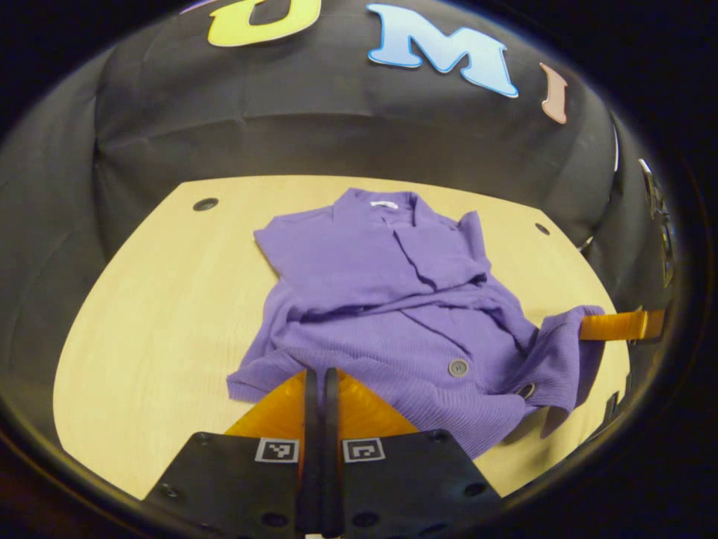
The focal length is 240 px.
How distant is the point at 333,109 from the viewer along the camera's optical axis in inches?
18.08

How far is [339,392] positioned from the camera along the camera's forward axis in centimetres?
11.1

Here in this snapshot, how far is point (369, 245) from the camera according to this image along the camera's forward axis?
1.170ft

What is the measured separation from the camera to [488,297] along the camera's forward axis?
0.314 m

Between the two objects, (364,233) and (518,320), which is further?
(364,233)

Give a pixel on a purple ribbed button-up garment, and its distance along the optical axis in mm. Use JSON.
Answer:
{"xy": [381, 299], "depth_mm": 280}

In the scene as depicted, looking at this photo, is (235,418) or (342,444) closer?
(342,444)

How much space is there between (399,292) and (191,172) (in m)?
0.678

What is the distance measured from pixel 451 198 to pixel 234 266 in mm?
565

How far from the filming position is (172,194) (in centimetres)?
47.3

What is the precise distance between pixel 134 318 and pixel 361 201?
0.473 m

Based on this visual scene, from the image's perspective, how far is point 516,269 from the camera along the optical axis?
0.412 meters

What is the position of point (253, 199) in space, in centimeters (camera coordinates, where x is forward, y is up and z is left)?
(46.8, 17.8, 22.7)

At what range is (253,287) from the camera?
0.977 ft

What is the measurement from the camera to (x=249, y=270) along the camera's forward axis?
12.57 inches

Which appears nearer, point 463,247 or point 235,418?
point 235,418

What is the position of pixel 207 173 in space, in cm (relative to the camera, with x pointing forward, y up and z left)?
(53.4, 32.2, 42.1)

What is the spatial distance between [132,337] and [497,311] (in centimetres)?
51.4

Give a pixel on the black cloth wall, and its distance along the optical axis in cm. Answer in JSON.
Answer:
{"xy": [321, 128], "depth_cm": 49.5}

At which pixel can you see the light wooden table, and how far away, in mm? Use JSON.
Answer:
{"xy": [164, 314], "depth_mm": 237}
